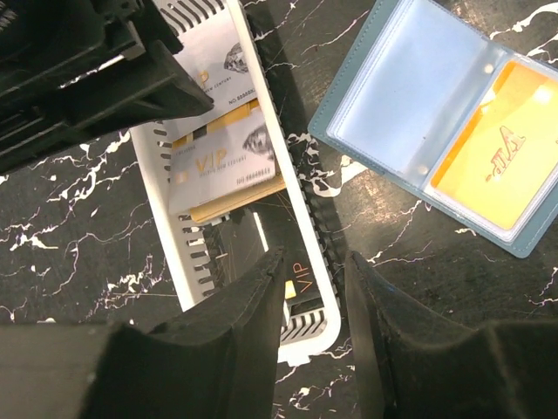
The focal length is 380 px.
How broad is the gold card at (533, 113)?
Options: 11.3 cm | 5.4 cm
5.4 cm
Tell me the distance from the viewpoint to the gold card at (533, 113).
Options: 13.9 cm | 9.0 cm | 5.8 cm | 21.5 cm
21.5 cm
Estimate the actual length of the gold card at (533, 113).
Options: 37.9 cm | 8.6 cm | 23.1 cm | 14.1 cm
8.6 cm
